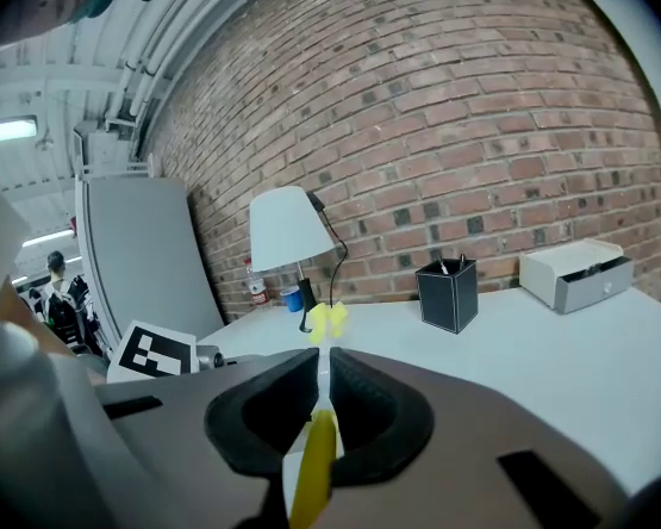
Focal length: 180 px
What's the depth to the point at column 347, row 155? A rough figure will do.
Approximately 46 cm
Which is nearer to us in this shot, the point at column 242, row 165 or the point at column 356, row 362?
The point at column 356, row 362
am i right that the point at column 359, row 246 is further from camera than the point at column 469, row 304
Yes
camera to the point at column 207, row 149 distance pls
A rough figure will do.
Approximately 71 cm
